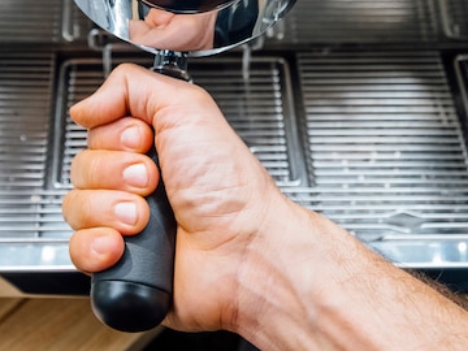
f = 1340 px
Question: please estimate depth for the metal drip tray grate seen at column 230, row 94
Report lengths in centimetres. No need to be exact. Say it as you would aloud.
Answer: ninety centimetres

